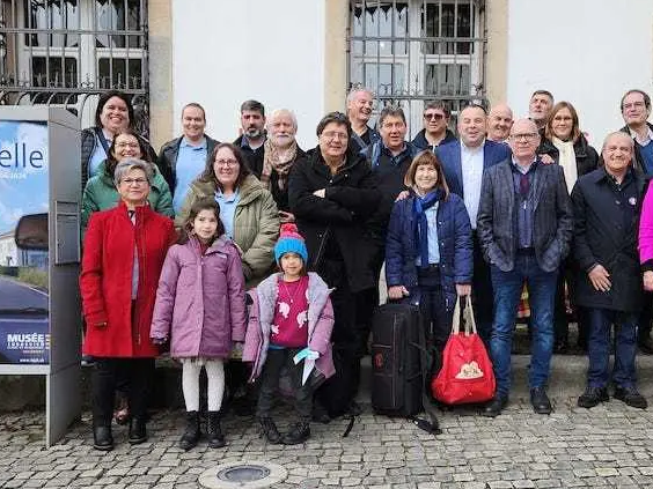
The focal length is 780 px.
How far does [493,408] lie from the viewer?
4.97 m

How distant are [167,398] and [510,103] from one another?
4.62m

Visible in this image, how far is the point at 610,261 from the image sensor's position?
490 cm

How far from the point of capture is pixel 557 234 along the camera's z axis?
16.1 ft

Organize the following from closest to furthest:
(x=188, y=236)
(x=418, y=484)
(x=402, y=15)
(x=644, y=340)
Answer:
(x=418, y=484) < (x=188, y=236) < (x=644, y=340) < (x=402, y=15)

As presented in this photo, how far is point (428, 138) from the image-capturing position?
545 centimetres

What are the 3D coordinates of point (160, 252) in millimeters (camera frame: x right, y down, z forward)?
(-964, 48, 4630)

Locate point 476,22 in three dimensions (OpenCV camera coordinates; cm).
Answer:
(156, -231, 799)

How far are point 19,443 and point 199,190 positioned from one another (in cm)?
184

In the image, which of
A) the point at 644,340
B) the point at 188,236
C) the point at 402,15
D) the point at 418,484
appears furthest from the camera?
the point at 402,15

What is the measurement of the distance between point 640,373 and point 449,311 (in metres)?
1.58

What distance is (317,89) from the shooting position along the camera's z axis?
7.95 m

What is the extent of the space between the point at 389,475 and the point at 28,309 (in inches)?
92.7

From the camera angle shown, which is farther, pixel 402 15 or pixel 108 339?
pixel 402 15

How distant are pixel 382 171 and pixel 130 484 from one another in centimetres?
250

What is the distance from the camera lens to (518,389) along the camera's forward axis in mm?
5404

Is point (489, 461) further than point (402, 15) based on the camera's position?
No

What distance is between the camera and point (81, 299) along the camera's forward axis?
5106 millimetres

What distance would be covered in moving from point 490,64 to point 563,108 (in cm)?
247

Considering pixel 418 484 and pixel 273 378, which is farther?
pixel 273 378

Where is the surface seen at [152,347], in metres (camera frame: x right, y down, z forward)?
(-1.00, 0.60, 4.58)

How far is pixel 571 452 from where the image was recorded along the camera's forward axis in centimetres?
421

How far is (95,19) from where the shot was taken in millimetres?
8164
